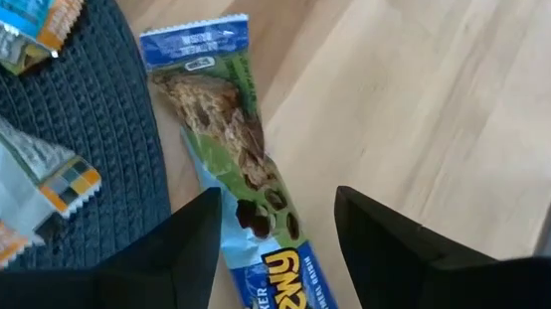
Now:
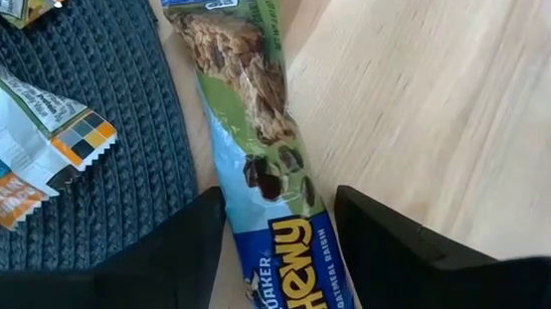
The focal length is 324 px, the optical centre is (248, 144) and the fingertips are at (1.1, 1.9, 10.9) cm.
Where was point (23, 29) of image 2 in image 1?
[18, 75]
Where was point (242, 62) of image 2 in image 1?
[225, 118]
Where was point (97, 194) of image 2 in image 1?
[77, 237]
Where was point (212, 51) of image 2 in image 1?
[197, 111]
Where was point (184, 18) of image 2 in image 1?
[168, 81]
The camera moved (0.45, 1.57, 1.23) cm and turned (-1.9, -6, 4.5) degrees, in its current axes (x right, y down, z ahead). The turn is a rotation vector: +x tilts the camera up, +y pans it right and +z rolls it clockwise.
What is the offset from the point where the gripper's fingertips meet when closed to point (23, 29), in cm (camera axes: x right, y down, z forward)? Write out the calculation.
Same point in image 1: (18, 75)
Lens distortion: small
With the camera's turn undone = (18, 75) rotated by (1.9, 6, -4.5) degrees = (60, 85)
Disparity in y = 85 − 29 = 56 px
Pixels from centre = 85 − 144 = -59 px
Depth = (focal length × move down − pixels from centre × move ahead) ÷ disparity = (324 × 1.57 − (-59) × 1.23) ÷ 56 = (508.68 − (-72.57)) ÷ 56 = 581.25 ÷ 56 = 10.4 cm
Right of the camera = (x − centre x) × depth ÷ focal length = (23 − 248) × 10.4 ÷ 324 = -7.2 cm
Down from the camera = (y − centre y) × depth ÷ focal length = (29 − 144) × 10.4 ÷ 324 = -3.7 cm
Offset = (right, down, depth) − fingertips = (-7.2, -3.7, 10.4) − (1.1, 1.9, 10.9) = (-8.3, -5.6, -0.5) cm
Between the fingers? no
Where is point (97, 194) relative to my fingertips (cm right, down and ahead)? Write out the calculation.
Same point in image 1: (77, 237)
Lens distortion: small
With the camera's turn undone = (77, 237) rotated by (1.9, 6, -4.5) degrees = (126, 233)
Disparity in y = 233 − 194 = 39 px
Pixels from centre = 233 − 144 = 89 px
Depth = (focal length × move down − pixels from centre × move ahead) ÷ disparity = (324 × 1.57 − 89 × 1.23) ÷ 39 = (508.68 − 109.47) ÷ 39 = 399.21 ÷ 39 = 10.2 cm
Right of the camera = (x − centre x) × depth ÷ focal length = (97 − 248) × 10.2 ÷ 324 = -4.8 cm
Down from the camera = (y − centre y) × depth ÷ focal length = (194 − 144) × 10.2 ÷ 324 = 1.6 cm
Offset = (right, down, depth) − fingertips = (-4.8, 1.6, 10.2) − (1.1, 1.9, 10.9) = (-5.9, -0.3, -0.7) cm
Between the fingers? no
